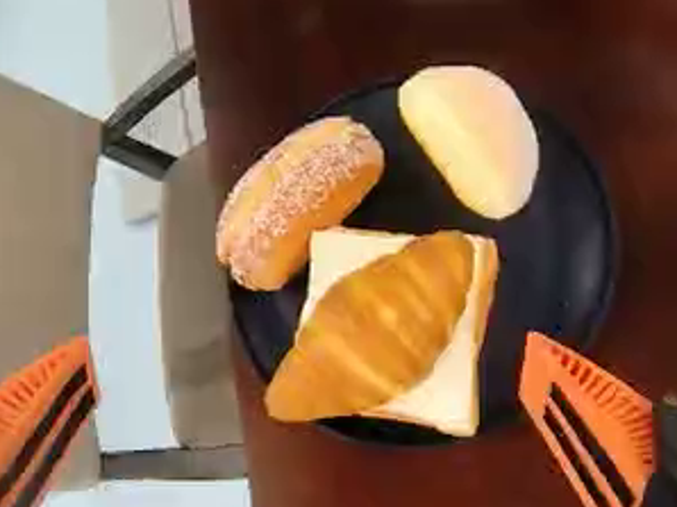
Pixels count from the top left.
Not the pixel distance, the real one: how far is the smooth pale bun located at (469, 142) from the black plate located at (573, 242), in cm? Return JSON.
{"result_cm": 8.6}

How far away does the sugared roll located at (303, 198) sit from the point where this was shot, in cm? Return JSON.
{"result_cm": 34.8}

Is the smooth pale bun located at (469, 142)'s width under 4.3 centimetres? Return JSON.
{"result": false}

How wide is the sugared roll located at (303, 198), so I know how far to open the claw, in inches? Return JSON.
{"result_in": 2.6}

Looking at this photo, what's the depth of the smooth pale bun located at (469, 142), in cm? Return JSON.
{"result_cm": 31.7}

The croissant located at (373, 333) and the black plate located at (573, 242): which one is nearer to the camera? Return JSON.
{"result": "croissant"}

